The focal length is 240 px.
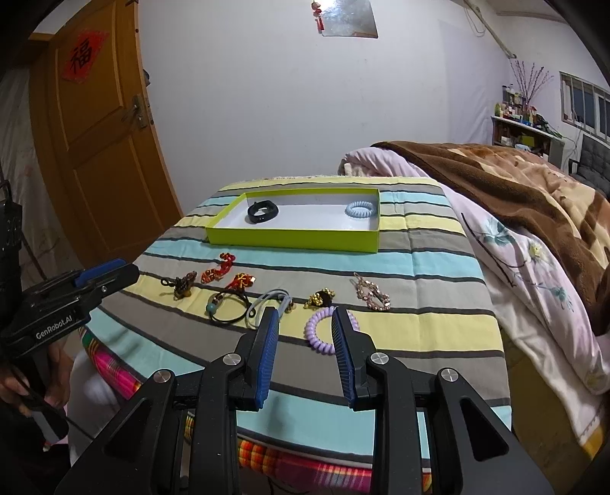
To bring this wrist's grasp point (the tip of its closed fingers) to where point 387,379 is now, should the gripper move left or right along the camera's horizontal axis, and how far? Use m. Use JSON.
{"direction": "right", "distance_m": 0.027}

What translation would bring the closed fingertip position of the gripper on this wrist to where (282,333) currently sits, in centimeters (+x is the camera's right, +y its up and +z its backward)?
(-2.2, -4.1, -9.6)

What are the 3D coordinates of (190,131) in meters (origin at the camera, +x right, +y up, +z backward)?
(-0.686, 0.756, -1.159)

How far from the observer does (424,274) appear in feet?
0.839

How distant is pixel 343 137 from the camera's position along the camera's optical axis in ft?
4.514

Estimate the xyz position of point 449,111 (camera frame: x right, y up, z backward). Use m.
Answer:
(1.175, 1.160, -1.343)

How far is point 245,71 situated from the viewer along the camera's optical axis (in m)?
1.019

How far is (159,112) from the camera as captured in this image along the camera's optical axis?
3.401 ft

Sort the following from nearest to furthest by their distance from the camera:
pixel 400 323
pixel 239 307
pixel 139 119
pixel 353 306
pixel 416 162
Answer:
pixel 400 323 < pixel 353 306 < pixel 239 307 < pixel 416 162 < pixel 139 119

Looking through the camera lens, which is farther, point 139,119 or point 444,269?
point 139,119

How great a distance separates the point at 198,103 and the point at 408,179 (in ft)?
4.150

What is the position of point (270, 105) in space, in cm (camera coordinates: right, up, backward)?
(-19.2, 89.2, -118.0)

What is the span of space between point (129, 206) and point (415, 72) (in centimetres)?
205.1

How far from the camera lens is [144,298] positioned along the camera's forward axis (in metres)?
0.294

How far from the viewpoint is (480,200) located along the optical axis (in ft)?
1.598

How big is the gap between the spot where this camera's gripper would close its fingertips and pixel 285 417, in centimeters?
9.4

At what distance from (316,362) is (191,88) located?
1.507 metres

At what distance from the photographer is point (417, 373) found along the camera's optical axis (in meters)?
0.072

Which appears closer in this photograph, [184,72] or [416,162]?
[416,162]

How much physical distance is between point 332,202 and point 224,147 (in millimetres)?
1139

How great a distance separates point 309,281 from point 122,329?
27.0 cm

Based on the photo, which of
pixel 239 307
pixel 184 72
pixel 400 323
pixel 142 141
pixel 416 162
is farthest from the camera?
pixel 184 72

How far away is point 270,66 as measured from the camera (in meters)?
1.030

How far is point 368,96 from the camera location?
123.4 centimetres

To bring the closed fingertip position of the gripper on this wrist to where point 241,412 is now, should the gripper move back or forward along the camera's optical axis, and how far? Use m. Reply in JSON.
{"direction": "forward", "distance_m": 0.027}

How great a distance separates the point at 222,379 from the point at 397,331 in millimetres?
184

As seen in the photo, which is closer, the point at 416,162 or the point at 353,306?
the point at 353,306
